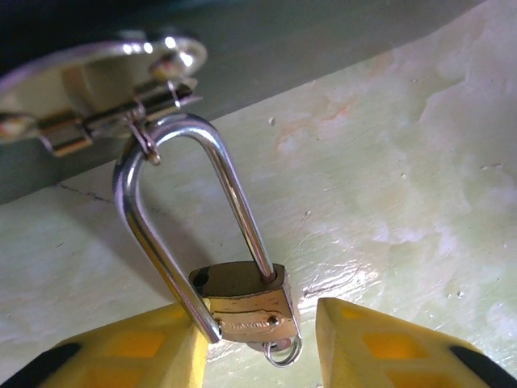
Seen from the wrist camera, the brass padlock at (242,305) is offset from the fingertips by 0.5 cm to the left.
